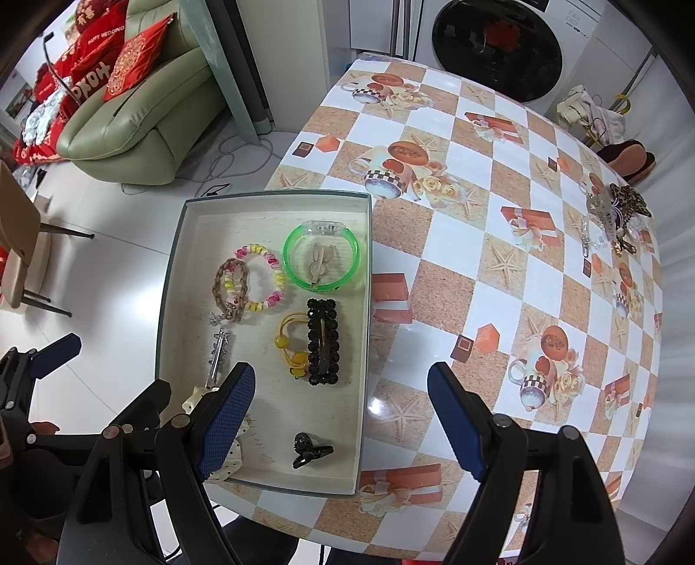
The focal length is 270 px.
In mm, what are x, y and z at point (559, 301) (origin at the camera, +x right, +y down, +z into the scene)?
(281, 6, 259)

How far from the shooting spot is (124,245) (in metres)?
0.942

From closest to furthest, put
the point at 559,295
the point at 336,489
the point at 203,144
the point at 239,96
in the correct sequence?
the point at 336,489 → the point at 559,295 → the point at 239,96 → the point at 203,144

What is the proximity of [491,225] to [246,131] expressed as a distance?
1058 millimetres

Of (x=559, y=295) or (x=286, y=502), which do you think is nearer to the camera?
(x=286, y=502)

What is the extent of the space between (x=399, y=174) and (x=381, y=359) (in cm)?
21.8

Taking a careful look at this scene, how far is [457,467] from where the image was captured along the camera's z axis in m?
0.228

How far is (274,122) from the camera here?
99.7cm

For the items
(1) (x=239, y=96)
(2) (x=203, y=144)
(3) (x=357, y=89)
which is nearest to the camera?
(3) (x=357, y=89)

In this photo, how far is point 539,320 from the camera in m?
0.256

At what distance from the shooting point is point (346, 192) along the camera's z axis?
255 mm

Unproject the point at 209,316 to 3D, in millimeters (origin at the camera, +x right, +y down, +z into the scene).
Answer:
(-143, 21, 266)

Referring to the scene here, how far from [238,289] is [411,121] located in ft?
1.074

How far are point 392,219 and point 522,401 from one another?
26.0 cm

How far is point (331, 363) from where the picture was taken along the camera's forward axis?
0.804 ft

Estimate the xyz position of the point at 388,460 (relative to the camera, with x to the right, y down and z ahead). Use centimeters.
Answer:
(4.9, 16.7, 23.5)

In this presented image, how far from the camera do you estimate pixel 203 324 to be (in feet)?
0.868

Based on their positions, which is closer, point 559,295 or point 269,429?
point 269,429

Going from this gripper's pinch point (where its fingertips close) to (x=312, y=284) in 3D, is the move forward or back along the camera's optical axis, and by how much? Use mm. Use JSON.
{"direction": "forward", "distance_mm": 124}

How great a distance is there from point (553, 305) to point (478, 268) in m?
0.122

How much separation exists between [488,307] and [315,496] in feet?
0.860

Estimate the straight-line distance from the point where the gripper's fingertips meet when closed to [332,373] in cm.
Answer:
12.1

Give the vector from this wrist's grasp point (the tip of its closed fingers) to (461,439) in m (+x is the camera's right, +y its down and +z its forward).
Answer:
(0.042, 0.014, -0.051)

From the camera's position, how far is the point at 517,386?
0.796 ft

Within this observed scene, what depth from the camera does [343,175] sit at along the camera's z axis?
0.990 ft

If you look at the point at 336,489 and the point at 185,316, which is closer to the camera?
the point at 336,489

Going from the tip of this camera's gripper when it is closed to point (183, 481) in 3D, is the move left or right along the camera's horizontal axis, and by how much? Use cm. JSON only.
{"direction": "left", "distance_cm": 4.3}
